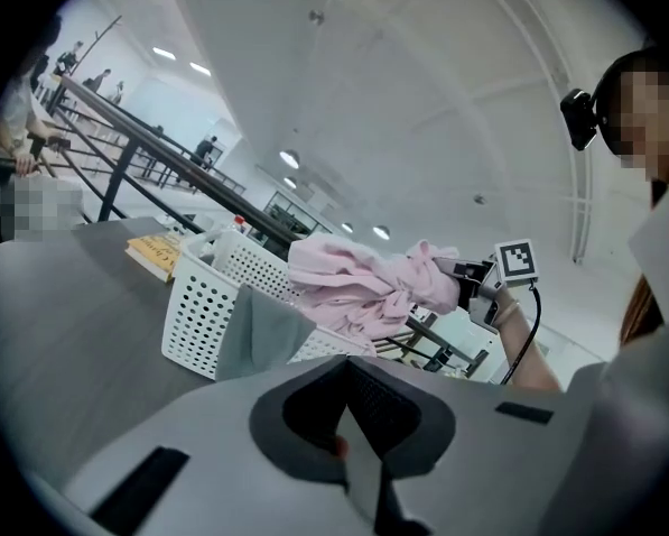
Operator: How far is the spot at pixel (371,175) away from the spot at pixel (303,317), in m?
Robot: 4.73m
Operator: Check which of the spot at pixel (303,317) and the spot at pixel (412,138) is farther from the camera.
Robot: the spot at pixel (412,138)
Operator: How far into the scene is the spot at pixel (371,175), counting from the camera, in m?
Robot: 4.11m
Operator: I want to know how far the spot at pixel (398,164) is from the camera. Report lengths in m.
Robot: 3.26m
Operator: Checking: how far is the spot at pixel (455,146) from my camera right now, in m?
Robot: 2.06m
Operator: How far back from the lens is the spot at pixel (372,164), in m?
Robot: 3.74m
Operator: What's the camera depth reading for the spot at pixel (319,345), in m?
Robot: 0.27m
